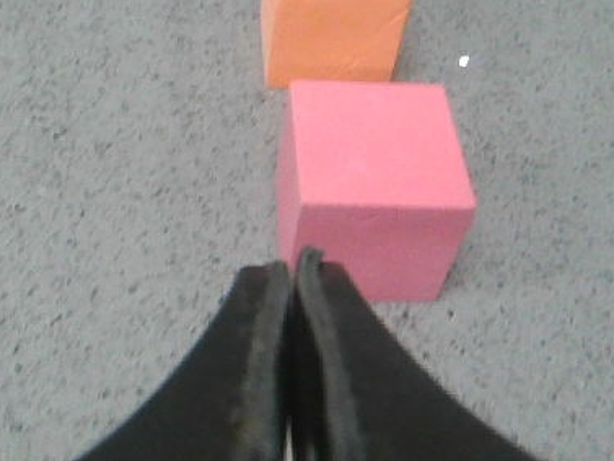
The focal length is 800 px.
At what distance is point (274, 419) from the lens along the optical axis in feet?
0.276

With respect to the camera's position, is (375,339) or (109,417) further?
(109,417)

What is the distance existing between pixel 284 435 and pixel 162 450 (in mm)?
29

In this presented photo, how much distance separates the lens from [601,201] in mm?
357

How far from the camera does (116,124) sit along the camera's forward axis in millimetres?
352

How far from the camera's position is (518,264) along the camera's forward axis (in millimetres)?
332

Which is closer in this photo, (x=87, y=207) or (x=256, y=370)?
(x=256, y=370)

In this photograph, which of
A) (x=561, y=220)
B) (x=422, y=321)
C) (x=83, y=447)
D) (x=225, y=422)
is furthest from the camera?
(x=561, y=220)

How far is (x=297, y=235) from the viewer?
0.278m

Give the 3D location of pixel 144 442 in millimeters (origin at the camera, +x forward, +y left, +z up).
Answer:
(73, 14, -18)

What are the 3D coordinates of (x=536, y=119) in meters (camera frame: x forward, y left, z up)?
(0.385, -0.111, 0.053)

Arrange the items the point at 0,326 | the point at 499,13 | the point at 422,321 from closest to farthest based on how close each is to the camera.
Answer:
the point at 0,326, the point at 422,321, the point at 499,13

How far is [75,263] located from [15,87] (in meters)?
0.103

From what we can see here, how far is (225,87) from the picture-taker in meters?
0.374

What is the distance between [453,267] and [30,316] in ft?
0.535

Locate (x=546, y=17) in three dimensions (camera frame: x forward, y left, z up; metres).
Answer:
(0.434, -0.132, 0.117)

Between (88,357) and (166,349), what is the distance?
27 millimetres

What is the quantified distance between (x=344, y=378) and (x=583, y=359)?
24.7 cm

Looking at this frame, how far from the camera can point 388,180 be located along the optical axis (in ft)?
0.893

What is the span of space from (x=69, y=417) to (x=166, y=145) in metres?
0.124

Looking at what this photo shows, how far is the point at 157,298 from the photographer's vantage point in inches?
11.90

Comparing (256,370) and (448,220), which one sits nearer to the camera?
(256,370)

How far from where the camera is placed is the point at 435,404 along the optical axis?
0.266 ft
